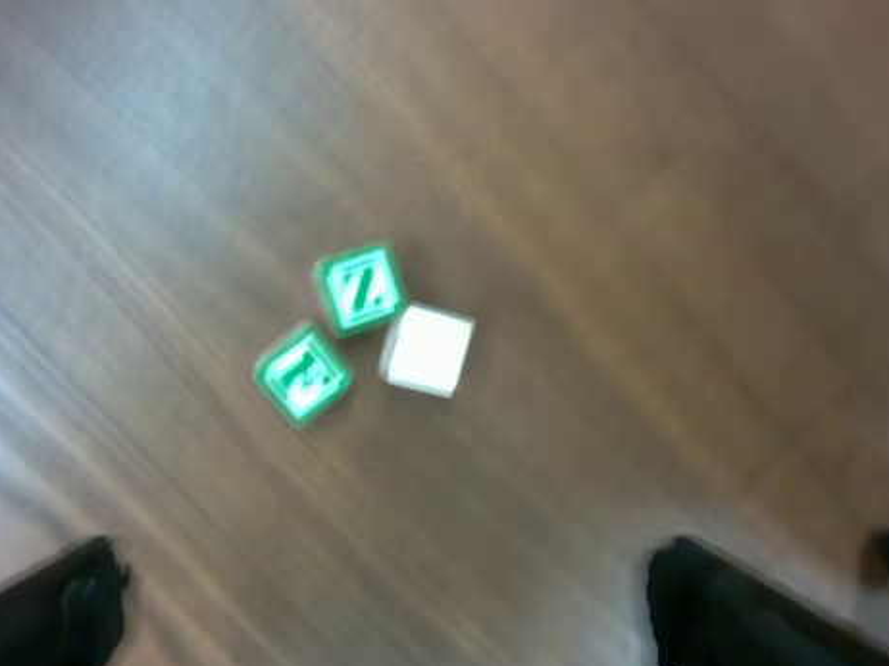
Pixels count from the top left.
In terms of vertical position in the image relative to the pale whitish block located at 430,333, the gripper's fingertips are further down.
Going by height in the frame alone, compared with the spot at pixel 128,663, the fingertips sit higher.
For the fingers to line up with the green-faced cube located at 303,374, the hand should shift 0.037 m to the left.
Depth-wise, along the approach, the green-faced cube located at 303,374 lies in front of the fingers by 0.150 m.
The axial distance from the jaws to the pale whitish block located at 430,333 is 0.165 m.
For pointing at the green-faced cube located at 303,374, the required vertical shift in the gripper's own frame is down.
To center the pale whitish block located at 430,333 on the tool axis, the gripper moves 0.015 m to the right and 0.037 m down.
